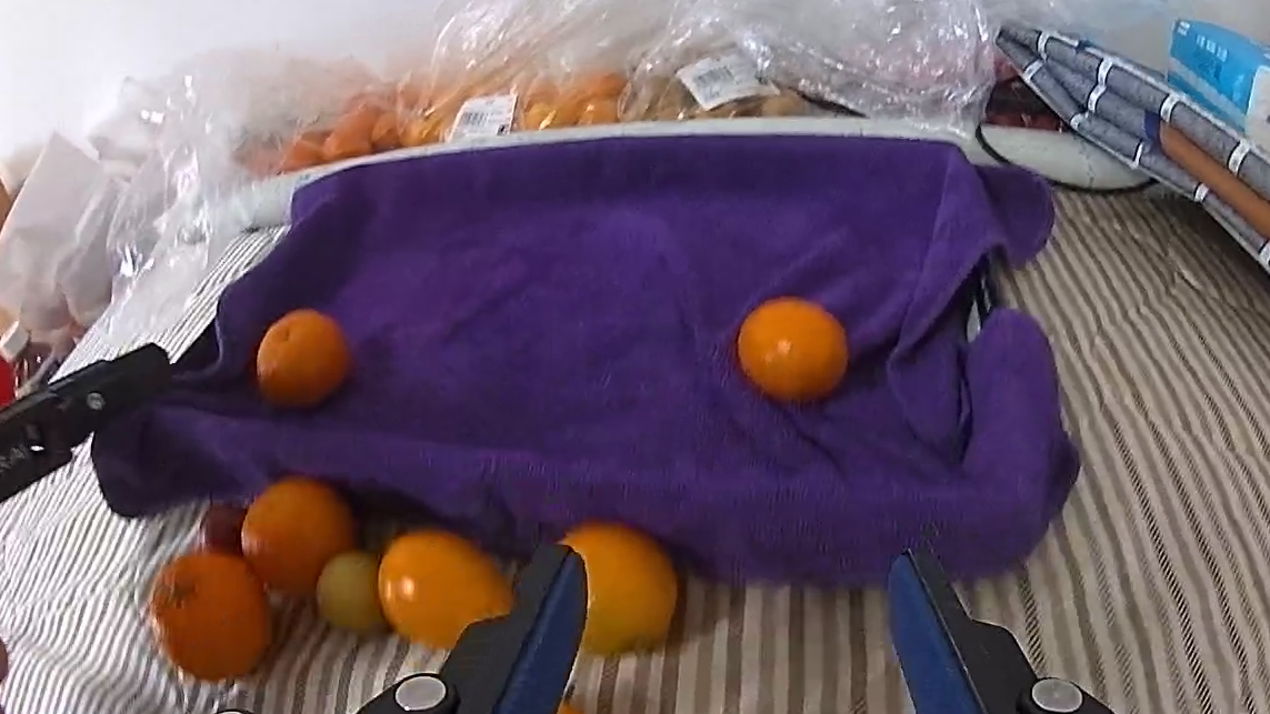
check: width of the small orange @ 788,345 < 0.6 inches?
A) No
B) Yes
A
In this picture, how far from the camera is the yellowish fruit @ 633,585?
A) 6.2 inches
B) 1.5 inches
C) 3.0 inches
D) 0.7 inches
A
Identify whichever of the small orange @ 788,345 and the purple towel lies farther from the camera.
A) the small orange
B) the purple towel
B
